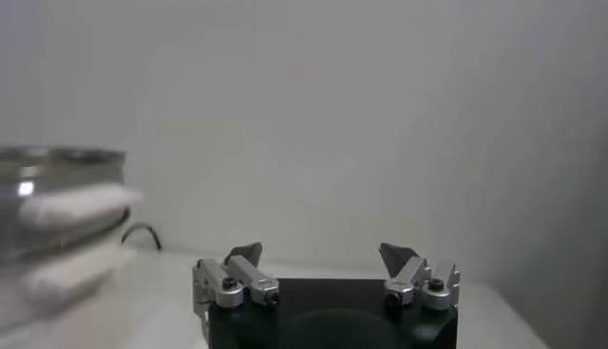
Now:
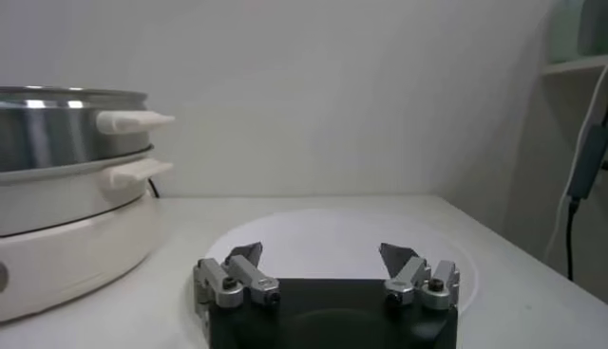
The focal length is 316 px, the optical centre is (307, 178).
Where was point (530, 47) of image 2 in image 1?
out of view
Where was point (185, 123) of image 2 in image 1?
[195, 172]
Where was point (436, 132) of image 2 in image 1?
[493, 204]
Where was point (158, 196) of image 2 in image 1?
[159, 248]
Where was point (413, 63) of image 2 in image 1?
[467, 118]
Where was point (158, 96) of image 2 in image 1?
[169, 140]
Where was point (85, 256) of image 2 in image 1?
out of view
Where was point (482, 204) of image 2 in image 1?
[552, 301]
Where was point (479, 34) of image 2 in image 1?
[558, 86]
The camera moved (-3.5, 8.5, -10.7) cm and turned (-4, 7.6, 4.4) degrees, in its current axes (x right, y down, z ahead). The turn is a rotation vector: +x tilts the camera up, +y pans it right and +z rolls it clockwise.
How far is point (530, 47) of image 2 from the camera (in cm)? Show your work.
In image 1: out of view, so can't triangulate
Depth by eye ≈ 65.0 cm
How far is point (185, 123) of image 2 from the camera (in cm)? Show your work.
In image 1: (195, 172)
Lens distortion: small
With the camera's turn undone = (195, 172) rotated by (4, -7.6, -4.4) degrees = (144, 160)
Disparity in x = 144 − 185 = -41 px
Pixels from centre = 144 − 307 = -163 px
Depth = (focal length × move right − pixels from centre × move ahead) ÷ disparity = (316 × (-3.5) − (-163) × (-10.7)) ÷ (-41) = (-1106 − 1744.1) ÷ (-41) = -2850.1 ÷ (-41) = 69.5 cm
